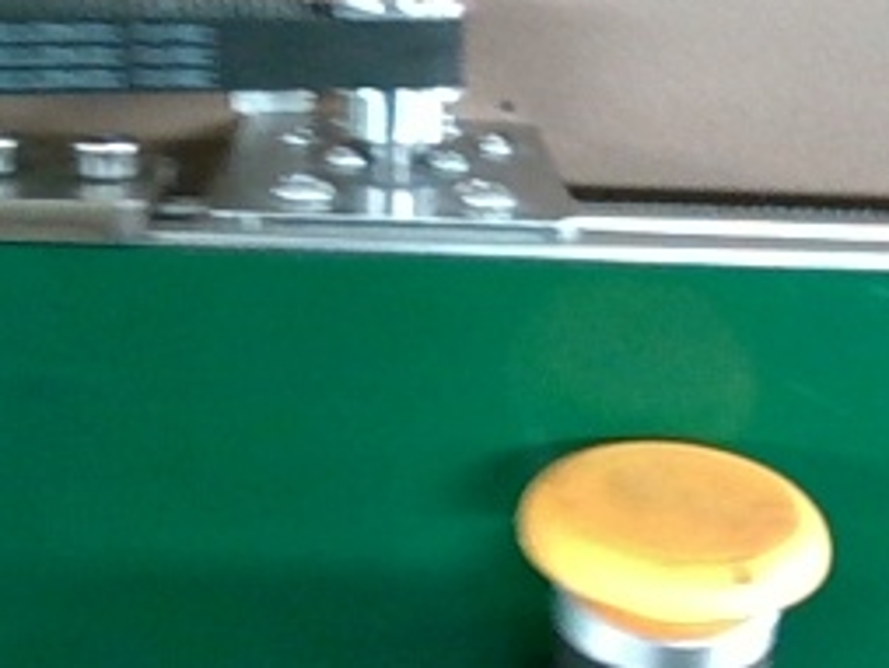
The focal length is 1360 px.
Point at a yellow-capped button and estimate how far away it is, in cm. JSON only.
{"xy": [684, 540], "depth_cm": 18.0}
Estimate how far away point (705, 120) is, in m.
0.246
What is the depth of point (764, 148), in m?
0.250
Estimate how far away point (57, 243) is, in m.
0.171
